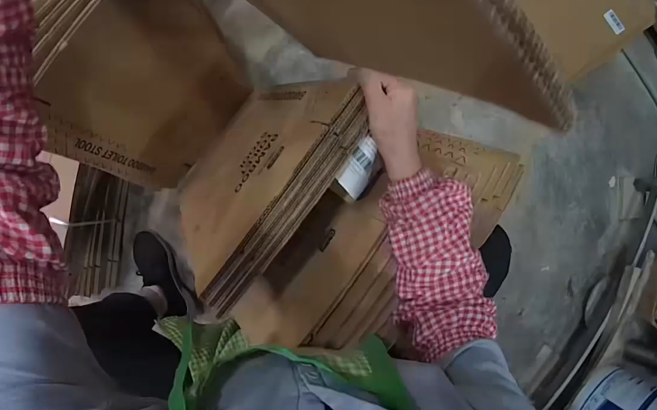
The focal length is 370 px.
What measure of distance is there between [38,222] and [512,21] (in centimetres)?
26.7

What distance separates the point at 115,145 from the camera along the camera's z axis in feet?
1.787

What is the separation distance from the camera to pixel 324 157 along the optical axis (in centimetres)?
40.1

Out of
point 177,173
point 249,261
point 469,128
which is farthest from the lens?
point 469,128

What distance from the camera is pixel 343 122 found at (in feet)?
1.322

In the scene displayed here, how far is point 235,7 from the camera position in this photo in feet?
2.517

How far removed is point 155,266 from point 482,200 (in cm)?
70.2

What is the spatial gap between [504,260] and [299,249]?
12.40 inches

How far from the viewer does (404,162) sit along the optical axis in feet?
1.291

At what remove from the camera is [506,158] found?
50.6 centimetres

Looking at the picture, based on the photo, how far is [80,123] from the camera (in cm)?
44.1

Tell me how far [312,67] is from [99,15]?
0.554m

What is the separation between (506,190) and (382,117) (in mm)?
238

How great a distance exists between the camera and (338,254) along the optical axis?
49.1 cm

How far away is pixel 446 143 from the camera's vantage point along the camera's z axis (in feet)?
1.892

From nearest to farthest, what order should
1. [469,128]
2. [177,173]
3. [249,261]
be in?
1. [249,261]
2. [177,173]
3. [469,128]

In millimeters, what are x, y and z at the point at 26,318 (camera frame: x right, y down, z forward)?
(-159, 70, 143)

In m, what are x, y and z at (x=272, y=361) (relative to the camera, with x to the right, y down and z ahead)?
(-0.043, 0.137, 0.296)

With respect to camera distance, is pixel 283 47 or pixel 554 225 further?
pixel 554 225

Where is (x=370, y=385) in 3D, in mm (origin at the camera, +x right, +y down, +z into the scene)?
(39, 145, 269)

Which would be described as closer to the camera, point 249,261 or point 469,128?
point 249,261

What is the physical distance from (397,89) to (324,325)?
0.304m
